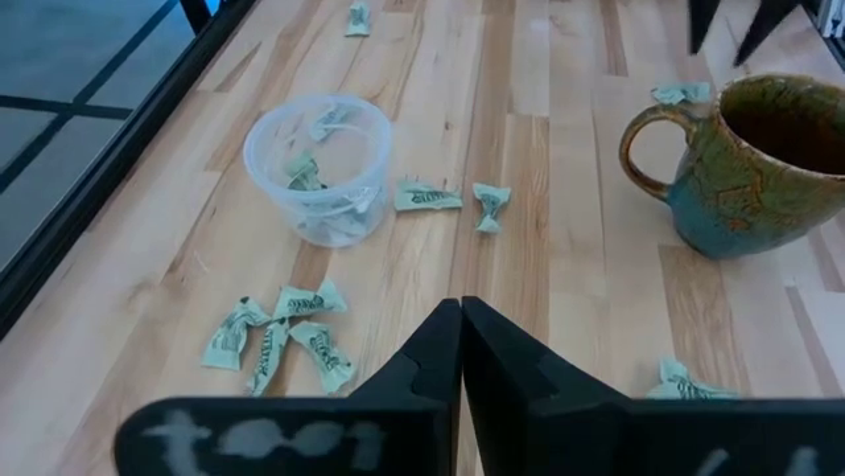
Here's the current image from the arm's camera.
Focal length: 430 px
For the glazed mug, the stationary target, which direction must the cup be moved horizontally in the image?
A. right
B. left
A.
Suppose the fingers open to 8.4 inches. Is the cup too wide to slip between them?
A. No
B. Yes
A.
